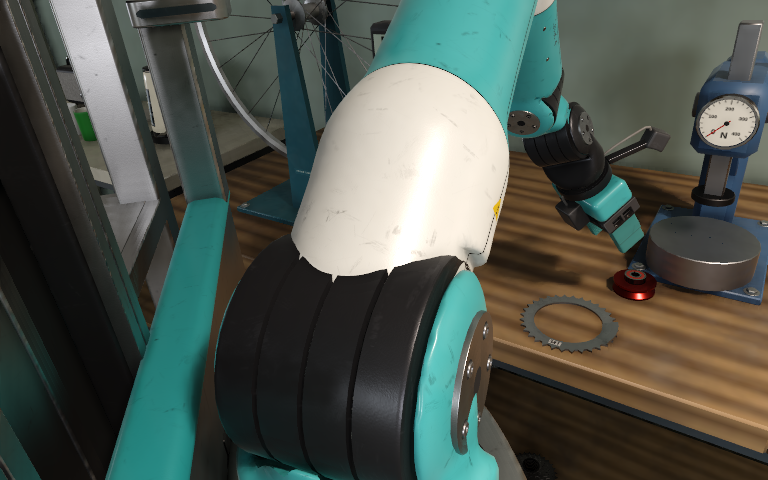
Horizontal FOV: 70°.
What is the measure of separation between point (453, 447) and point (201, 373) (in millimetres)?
154

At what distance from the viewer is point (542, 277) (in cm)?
89.0

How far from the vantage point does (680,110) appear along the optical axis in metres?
1.144

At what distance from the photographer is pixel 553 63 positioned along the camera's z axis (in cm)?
54.5

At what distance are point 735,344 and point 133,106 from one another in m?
0.764

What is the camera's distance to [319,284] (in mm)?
230

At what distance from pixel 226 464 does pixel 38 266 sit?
162 mm

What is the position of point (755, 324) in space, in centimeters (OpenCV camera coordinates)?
(50.4, 11.5, 75.0)

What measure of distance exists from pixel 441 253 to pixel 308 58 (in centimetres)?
152.7

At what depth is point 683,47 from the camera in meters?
1.092

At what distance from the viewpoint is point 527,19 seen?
0.338 metres

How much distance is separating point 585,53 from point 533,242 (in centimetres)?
49.1

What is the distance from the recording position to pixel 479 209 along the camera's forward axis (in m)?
0.259

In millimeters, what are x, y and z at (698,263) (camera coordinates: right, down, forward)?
(449, 34, 789)

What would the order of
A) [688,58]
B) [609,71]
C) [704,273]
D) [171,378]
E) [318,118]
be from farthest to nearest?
[318,118] > [609,71] > [688,58] > [704,273] > [171,378]

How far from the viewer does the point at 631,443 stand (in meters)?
1.384

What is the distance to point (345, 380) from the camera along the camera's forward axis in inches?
8.25

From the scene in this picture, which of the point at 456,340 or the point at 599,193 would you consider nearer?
the point at 456,340

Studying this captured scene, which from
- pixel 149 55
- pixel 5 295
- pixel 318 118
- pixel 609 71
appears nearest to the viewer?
pixel 5 295

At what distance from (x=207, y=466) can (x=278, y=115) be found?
163.5 centimetres

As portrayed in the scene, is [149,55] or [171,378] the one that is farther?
[149,55]

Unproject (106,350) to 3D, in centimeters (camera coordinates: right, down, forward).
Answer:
(-15.3, 6.1, 30.5)
